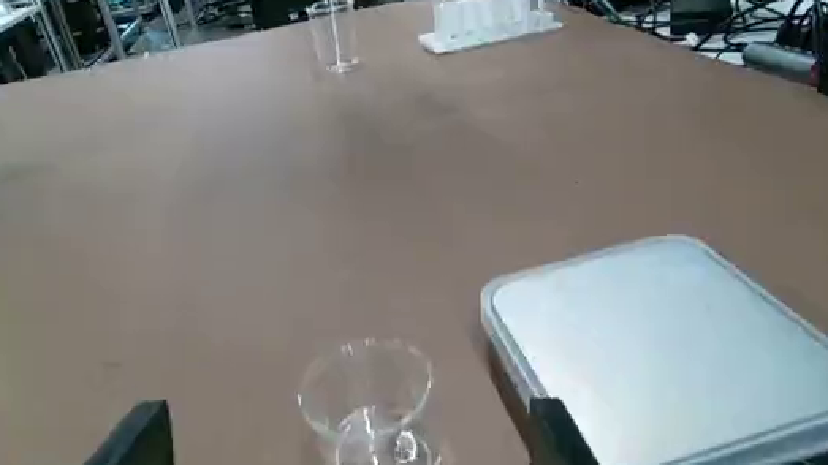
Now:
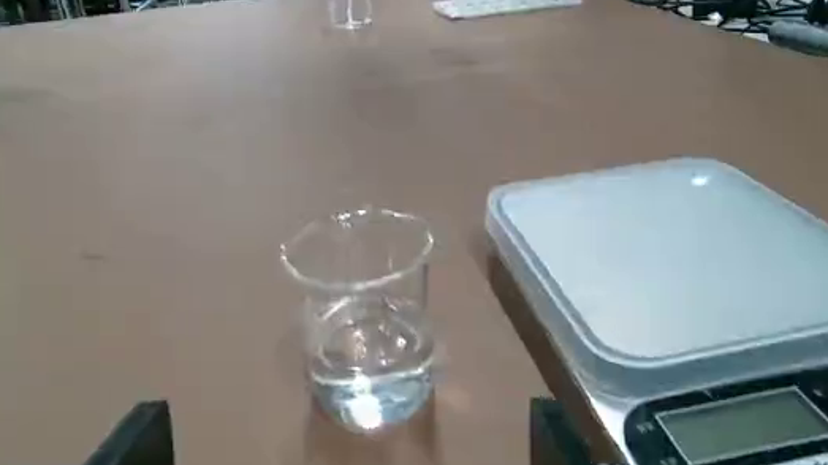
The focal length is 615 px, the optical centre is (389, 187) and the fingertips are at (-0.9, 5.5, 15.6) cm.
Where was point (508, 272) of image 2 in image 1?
[505, 373]
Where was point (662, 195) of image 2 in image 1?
[639, 283]
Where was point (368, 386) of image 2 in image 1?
out of view
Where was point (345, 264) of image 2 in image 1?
[355, 394]
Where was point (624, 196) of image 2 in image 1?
[604, 286]
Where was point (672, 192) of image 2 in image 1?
[648, 279]
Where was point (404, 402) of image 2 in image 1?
out of view
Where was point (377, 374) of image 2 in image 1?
out of view
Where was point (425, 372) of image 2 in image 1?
out of view
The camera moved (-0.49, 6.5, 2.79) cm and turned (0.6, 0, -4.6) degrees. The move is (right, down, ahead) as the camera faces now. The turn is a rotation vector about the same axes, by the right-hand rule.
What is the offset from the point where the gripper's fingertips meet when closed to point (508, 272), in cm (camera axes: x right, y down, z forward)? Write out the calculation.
Same point in image 1: (505, 373)
Lens distortion: small
Without the rotation = (505, 373) rotated by (-0.6, 0, 4.6) degrees = (490, 389)
Disparity in y = 389 - 272 = 117 px
Pixels from centre = 389 - 187 = 202 px
Depth = (focal length × move down - pixels from centre × move ahead) / disparity = (615 × 6.5 - 202 × 2.79) / 117 = (3997.5 - 563.58) / 117 = 3433.92 / 117 = 29.3 cm
Right of the camera = (x - centre x) × depth / focal length = (508 - 389) × 29.3 / 615 = 5.7 cm
Down from the camera = (y - centre y) × depth / focal length = (272 - 187) × 29.3 / 615 = 4.0 cm
Offset = (right, down, depth) - fingertips = (5.7, 4.0, 29.3) - (-0.9, 5.5, 15.6) = (6.6, -1.5, 13.7) cm
Between the fingers? no
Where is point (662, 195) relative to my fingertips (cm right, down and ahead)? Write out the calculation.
Same point in image 1: (639, 283)
Lens distortion: small
Without the rotation = (639, 283) rotated by (-0.6, 0, 4.6) degrees = (631, 309)
Disparity in y = 309 - 195 = 114 px
Pixels from centre = 309 - 187 = 122 px
Depth = (focal length × move down - pixels from centre × move ahead) / disparity = (615 × 6.5 - 122 × 2.79) / 114 = (3997.5 - 340.38) / 114 = 3657.12 / 114 = 32.1 cm
Right of the camera = (x - centre x) × depth / focal length = (662 - 389) × 32.1 / 615 = 14.2 cm
Down from the camera = (y - centre y) × depth / focal length = (195 - 187) × 32.1 / 615 = 0.4 cm
Offset = (right, down, depth) - fingertips = (14.2, 0.4, 32.1) - (-0.9, 5.5, 15.6) = (15.1, -5.1, 16.5) cm
Between the fingers? no
